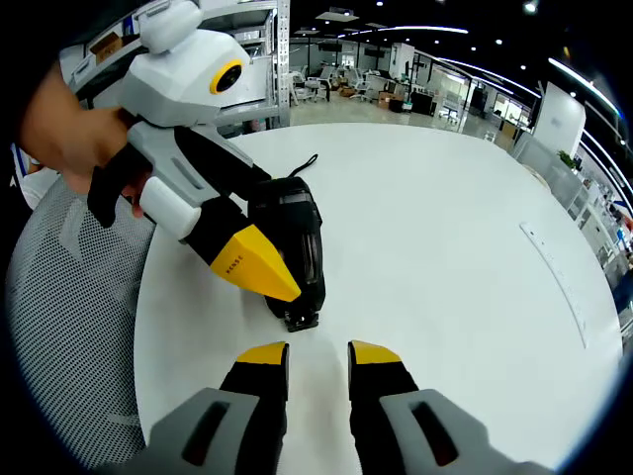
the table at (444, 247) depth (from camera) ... 21 centimeters
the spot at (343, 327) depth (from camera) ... 16 centimeters
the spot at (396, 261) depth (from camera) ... 20 centimeters
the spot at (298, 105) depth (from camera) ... 351 centimeters
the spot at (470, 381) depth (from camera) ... 12 centimeters
